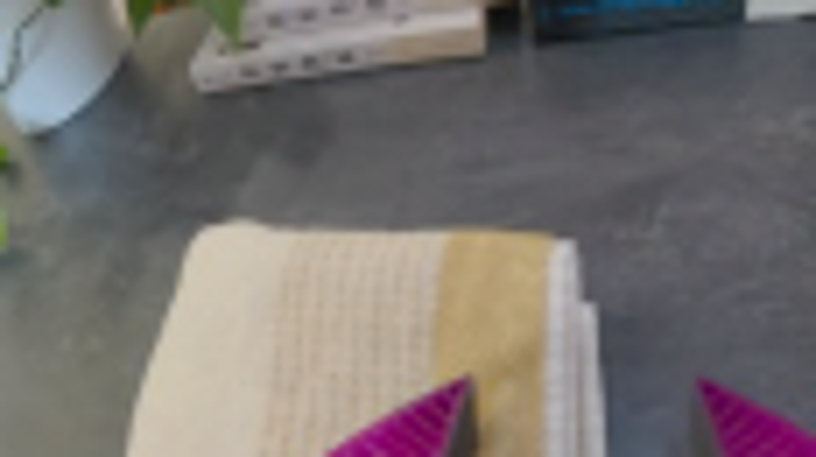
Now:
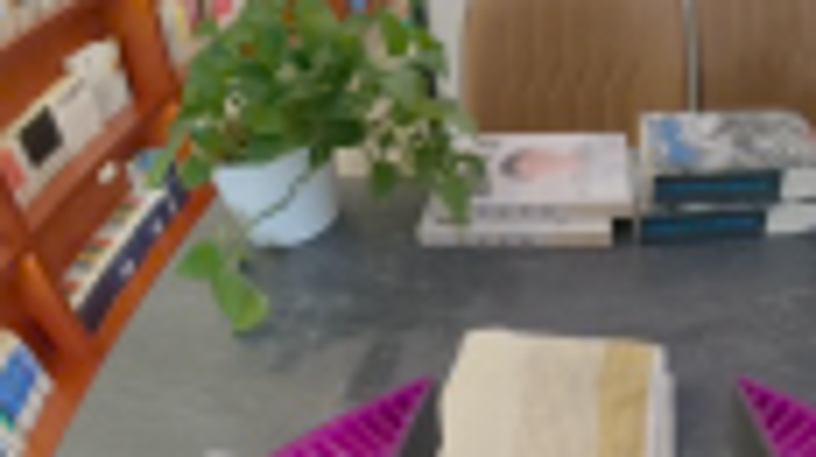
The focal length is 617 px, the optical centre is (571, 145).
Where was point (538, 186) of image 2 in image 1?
out of view
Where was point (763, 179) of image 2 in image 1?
out of view
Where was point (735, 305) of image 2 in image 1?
[711, 139]
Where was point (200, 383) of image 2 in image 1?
out of view
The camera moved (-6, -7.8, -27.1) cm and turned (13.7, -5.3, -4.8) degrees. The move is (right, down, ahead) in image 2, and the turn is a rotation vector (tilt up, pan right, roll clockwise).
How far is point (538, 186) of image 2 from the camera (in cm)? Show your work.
Match in image 1: out of view, so can't triangulate
Depth ≈ 69.3 cm
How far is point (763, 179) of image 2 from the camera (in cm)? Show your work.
Match in image 1: out of view, so can't triangulate
Depth ≈ 64.1 cm
